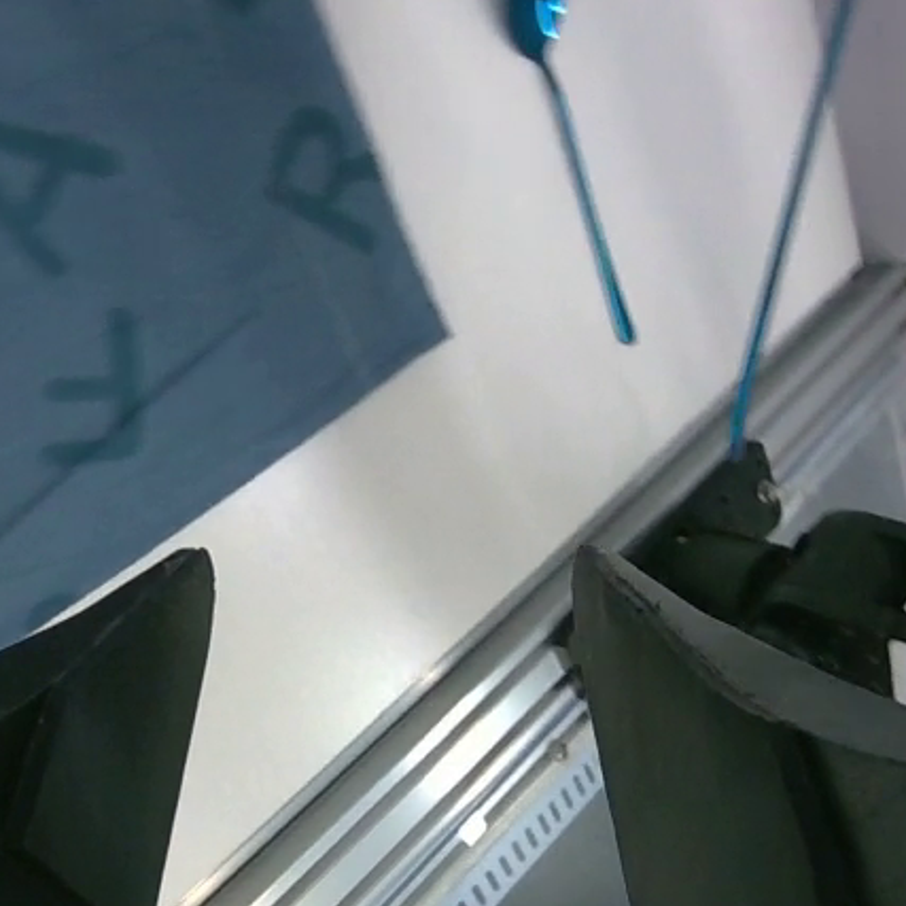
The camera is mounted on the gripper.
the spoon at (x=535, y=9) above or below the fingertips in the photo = above
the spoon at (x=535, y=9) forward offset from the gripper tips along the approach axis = 316 mm
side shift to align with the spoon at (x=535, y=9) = 64 mm right
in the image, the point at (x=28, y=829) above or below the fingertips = below
